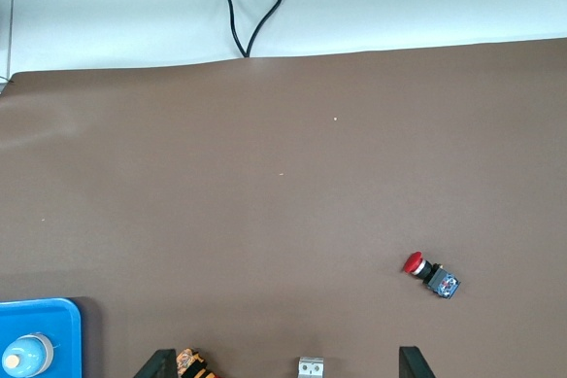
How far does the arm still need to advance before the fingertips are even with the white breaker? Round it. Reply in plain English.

Looking down the gripper's axis, the fingertips are behind the white breaker by 36 cm.

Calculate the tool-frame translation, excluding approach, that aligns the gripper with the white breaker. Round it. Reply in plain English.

To line the gripper up with the white breaker, it should move 1 cm right and 20 cm down.

